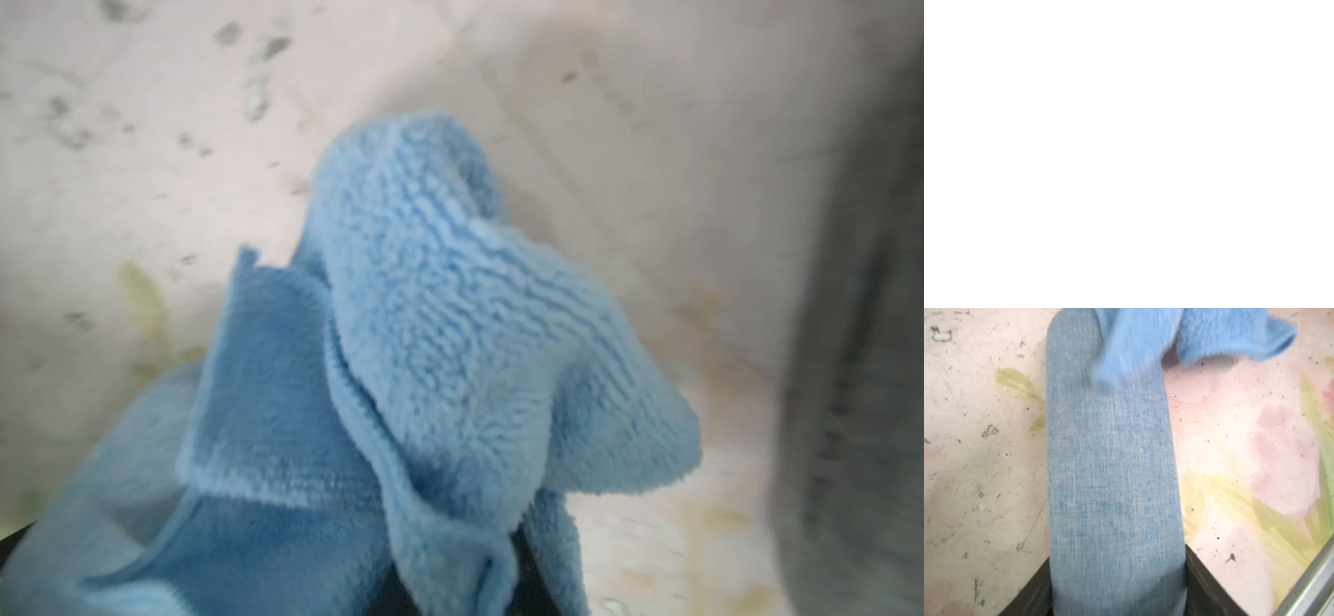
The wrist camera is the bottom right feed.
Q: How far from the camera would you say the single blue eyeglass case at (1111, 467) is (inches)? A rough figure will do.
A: 3in
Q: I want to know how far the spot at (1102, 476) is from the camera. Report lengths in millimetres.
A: 71mm
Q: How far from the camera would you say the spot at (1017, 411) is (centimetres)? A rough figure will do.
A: 10cm
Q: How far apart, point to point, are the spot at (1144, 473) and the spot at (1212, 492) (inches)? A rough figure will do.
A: 3in
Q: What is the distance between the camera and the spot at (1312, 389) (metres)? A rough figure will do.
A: 0.14m
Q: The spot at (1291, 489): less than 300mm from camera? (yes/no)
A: Yes
